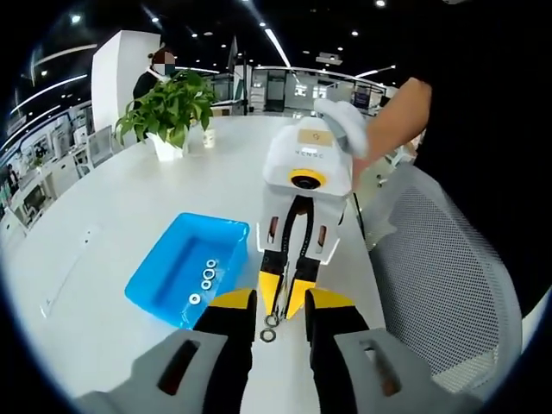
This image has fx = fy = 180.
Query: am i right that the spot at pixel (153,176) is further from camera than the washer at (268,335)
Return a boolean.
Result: true
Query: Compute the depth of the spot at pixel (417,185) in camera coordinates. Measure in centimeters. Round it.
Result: about 26 cm
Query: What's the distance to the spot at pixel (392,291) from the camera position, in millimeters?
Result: about 227 mm
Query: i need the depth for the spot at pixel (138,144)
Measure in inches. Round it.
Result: about 34 in
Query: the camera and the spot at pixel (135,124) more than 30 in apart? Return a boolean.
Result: false
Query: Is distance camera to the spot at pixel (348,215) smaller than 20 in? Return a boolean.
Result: true
